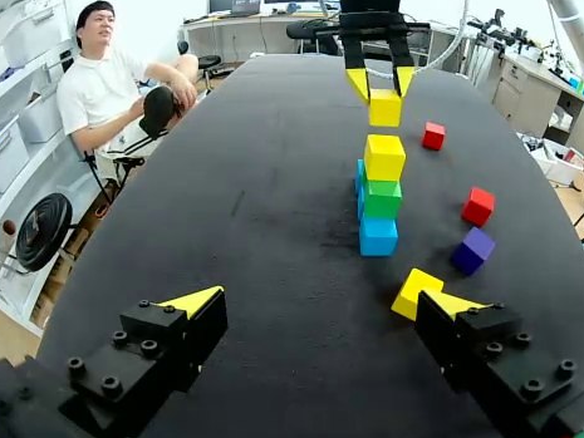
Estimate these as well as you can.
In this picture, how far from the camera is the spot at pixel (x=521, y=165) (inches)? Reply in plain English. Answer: The z-distance from the camera to the spot at pixel (x=521, y=165) is 13 in.
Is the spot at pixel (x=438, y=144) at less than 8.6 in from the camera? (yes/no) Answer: No
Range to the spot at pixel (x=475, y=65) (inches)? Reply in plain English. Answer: Seen from the camera, the spot at pixel (x=475, y=65) lies at a depth of 68 in.
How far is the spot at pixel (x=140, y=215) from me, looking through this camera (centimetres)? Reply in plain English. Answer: The depth of the spot at pixel (x=140, y=215) is 29 cm.
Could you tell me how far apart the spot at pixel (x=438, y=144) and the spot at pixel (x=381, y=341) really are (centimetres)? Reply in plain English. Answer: The vector from the spot at pixel (x=438, y=144) to the spot at pixel (x=381, y=341) has a length of 30 cm.
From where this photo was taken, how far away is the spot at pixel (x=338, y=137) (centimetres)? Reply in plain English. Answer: The depth of the spot at pixel (x=338, y=137) is 38 cm.
